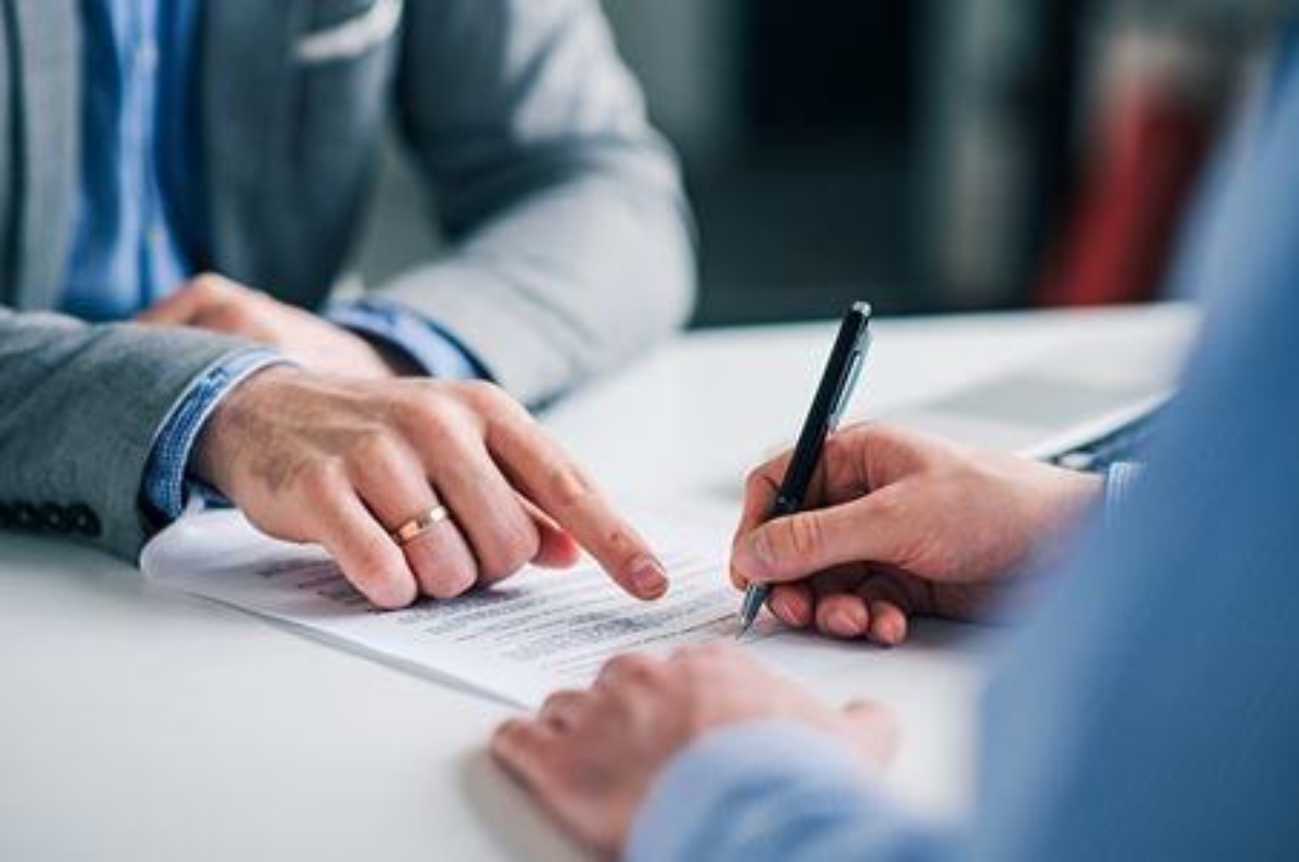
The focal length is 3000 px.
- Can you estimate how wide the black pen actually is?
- 1.0 cm, roughly.
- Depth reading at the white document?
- It's about 112.5 cm away.
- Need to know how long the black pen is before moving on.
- Maybe 13.5 cm.
